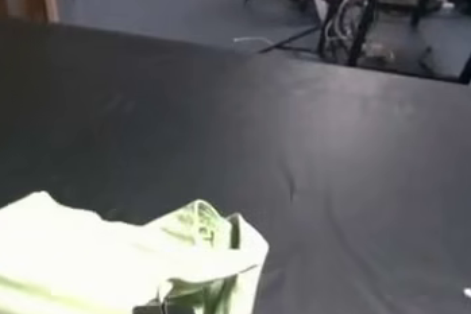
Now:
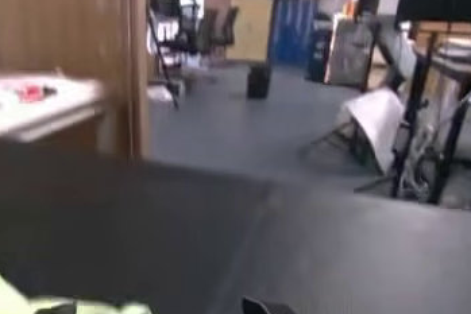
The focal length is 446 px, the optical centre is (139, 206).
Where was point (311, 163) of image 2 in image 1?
[252, 13]
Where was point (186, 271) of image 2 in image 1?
[14, 113]
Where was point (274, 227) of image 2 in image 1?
[104, 73]
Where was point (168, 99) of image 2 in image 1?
out of view
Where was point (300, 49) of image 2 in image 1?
out of view
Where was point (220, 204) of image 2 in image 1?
[66, 55]
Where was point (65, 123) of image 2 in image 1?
out of view
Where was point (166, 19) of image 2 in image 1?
out of view
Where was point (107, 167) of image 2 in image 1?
out of view
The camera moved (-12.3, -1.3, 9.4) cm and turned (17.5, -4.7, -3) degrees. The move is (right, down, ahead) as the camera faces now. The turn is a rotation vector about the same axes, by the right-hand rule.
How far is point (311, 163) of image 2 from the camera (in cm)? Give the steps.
In image 1: (252, 13)
Lens distortion: small
With the camera's turn undone = (252, 13) rotated by (-17.5, 4.7, 3) degrees = (288, 164)
Shift in x = 288 − 311 = -23 px
Pixels from centre = 288 − 139 = 149 px
Depth = (focal length × move right − pixels from centre × move ahead) / shift = (446 × (-12.3) − 149 × 9.4) / (-23) = (-5485.8 − 1400.6) / (-23) = -6886.4 / (-23) = 299.4 cm
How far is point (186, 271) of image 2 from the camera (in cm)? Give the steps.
In image 1: (14, 113)
Lens distortion: small
With the camera's turn undone = (14, 113) rotated by (-17.5, 4.7, 3) degrees = (56, 246)
Shift in x = 56 − 186 = -130 px
Pixels from centre = 56 − 139 = -83 px
Depth = (focal length × move right − pixels from centre × move ahead) / shift = (446 × (-12.3) − (-83) × 9.4) / (-130) = (-5485.8 − (-780.2)) / (-130) = -4705.6 / (-130) = 36.2 cm
